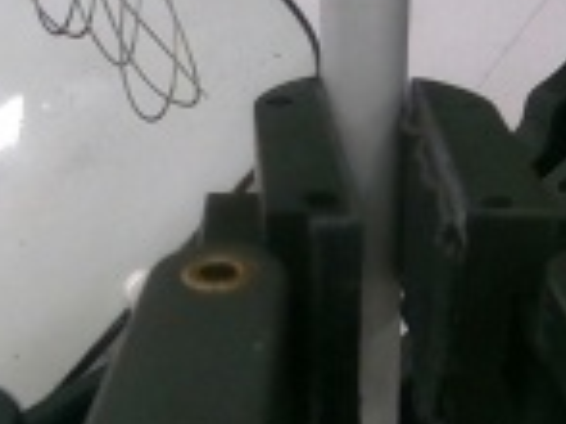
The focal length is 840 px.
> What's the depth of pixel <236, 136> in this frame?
Depth: 251mm.
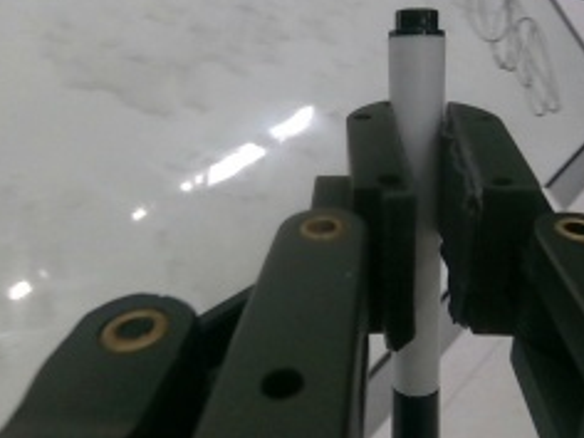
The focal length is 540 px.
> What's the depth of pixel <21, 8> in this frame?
Depth: 202mm.
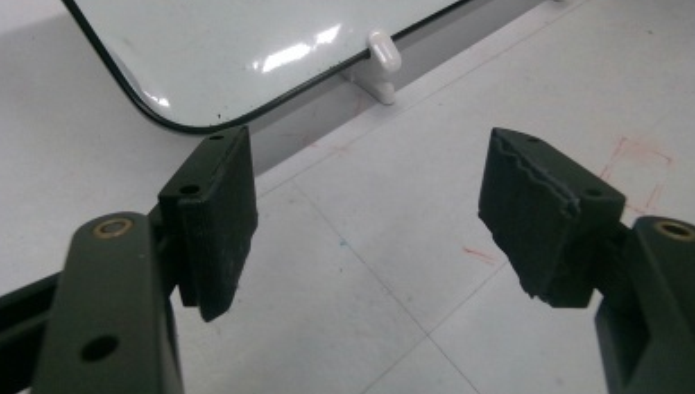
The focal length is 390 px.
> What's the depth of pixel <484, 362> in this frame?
Depth: 139mm.
